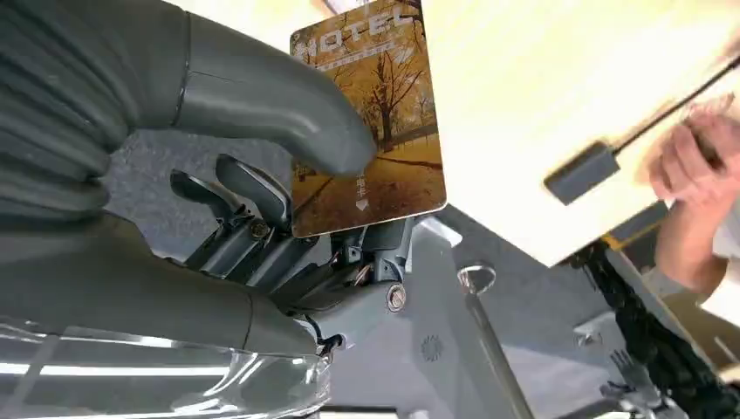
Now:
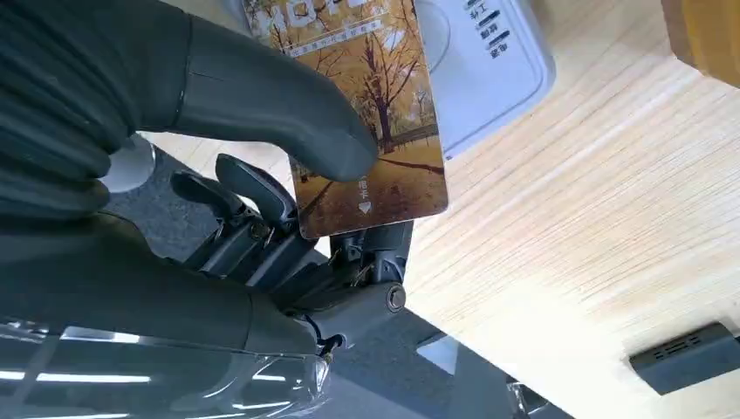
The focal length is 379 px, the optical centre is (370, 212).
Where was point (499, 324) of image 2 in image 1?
[451, 164]
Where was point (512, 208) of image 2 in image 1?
[454, 58]
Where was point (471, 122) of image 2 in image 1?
out of view
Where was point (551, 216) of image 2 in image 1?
[481, 63]
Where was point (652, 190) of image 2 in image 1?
[548, 35]
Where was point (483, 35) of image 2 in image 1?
out of view
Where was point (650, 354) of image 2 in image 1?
[557, 176]
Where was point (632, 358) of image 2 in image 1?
[546, 182]
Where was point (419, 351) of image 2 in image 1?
hidden
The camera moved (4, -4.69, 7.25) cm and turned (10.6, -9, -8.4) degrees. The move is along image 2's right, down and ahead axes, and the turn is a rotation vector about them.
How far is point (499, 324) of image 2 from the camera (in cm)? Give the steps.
Match in image 1: (451, 164)
Lens distortion: small
With the camera's turn undone = (451, 164) rotated by (-10.6, 9, 8.4) degrees = (517, 251)
Parallax in y = 251 − 324 = -73 px
Pixels from centre = 251 − 212 = 39 px
Depth = (focal length × move down − pixels from centre × move ahead) / parallax = (379 × (-4.69) − 39 × 7.25) / (-73) = (-1777.51 − 282.75) / (-73) = -2060.26 / (-73) = 28.2 cm
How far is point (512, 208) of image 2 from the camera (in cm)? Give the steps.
Match in image 1: (454, 58)
Lens distortion: small
With the camera's turn undone = (454, 58) rotated by (-10.6, 9, 8.4) degrees = (530, 147)
Parallax in y = 147 − 208 = -61 px
Pixels from centre = 147 − 212 = -65 px
Depth = (focal length × move down − pixels from centre × move ahead) / parallax = (379 × (-4.69) − (-65) × 7.25) / (-61) = (-1777.51 − (-471.25)) / (-61) = -1306.26 / (-61) = 21.4 cm
